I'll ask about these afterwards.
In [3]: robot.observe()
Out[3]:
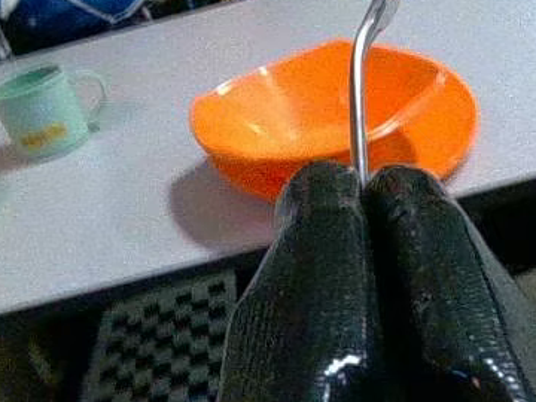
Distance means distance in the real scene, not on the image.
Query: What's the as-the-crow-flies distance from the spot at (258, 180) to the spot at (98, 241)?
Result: 13.8 cm
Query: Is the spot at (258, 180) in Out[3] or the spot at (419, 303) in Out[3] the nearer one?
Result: the spot at (419, 303) in Out[3]
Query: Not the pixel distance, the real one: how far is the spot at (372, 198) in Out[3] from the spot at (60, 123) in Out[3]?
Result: 56.9 cm
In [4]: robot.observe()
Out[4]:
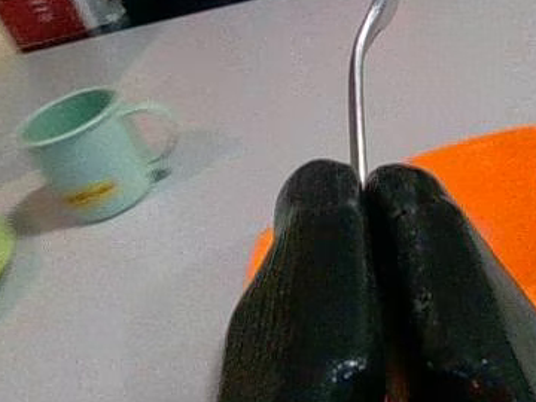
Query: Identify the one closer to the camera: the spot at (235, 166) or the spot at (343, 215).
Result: the spot at (343, 215)
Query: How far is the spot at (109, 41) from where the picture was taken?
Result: 84.7 cm
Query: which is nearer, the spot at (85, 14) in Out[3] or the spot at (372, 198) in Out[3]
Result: the spot at (372, 198) in Out[3]
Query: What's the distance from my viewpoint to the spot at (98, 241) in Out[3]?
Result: 46.0 cm
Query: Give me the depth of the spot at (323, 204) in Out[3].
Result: 7.8 cm
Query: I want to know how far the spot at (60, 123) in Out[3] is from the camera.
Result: 60.8 cm
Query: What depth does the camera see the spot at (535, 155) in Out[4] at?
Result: 27.4 cm
